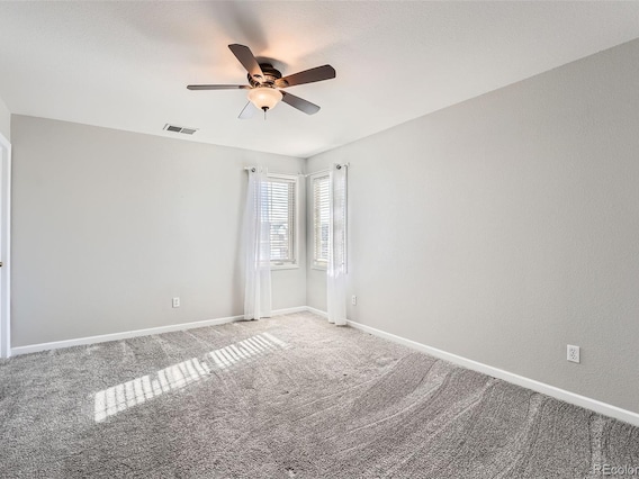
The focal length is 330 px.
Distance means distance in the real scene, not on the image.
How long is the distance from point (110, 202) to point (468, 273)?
4.07 metres

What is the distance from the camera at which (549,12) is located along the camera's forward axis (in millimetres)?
1994

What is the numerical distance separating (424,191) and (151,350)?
347 cm

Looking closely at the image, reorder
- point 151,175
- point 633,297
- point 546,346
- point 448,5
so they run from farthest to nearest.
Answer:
point 151,175, point 546,346, point 633,297, point 448,5

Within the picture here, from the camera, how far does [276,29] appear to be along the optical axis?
2.09 metres

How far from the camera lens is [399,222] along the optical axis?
396 cm

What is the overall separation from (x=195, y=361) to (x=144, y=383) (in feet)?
1.90

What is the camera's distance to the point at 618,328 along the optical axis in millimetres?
2380

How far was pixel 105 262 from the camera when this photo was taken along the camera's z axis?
12.8 ft

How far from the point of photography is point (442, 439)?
2.12m

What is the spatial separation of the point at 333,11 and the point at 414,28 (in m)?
0.54

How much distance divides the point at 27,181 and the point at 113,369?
2237 mm

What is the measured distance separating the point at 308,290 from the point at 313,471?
3.77m

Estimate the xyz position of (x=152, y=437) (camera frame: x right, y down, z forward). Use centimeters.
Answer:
(-105, 125, 205)

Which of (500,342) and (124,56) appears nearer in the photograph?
(124,56)

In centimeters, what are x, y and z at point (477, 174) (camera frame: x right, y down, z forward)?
(148, -61, 319)

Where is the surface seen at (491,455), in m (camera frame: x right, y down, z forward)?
(0.99, 1.25, 1.97)

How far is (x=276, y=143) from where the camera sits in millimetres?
4619

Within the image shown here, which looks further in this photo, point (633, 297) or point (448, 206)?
point (448, 206)

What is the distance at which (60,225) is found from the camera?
3.63 m

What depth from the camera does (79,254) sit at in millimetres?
3735

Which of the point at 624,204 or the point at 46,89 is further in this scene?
the point at 46,89

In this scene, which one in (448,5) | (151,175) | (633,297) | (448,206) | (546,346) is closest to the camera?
(448,5)
